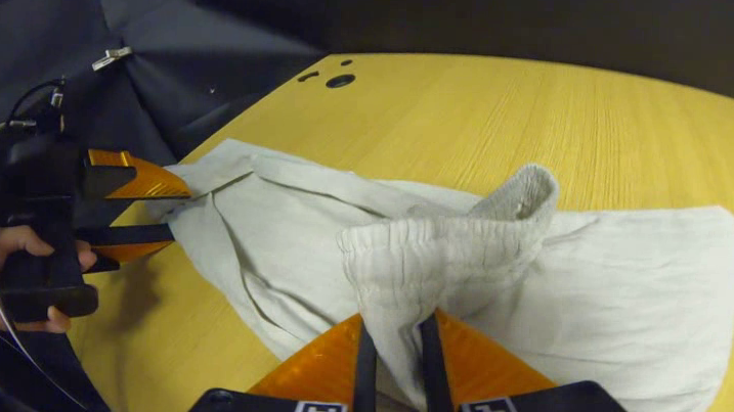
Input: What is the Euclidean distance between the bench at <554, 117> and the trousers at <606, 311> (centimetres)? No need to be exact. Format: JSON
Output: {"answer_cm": 28}
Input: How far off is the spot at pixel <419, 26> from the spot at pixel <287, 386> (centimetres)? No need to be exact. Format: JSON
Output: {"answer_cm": 60}
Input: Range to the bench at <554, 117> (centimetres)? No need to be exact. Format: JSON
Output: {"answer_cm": 33}
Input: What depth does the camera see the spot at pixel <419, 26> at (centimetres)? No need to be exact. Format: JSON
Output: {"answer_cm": 49}
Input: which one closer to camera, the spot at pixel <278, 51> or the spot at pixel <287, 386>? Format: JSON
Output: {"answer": "spot at pixel <287, 386>"}
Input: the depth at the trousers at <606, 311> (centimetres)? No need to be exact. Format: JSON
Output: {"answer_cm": 16}
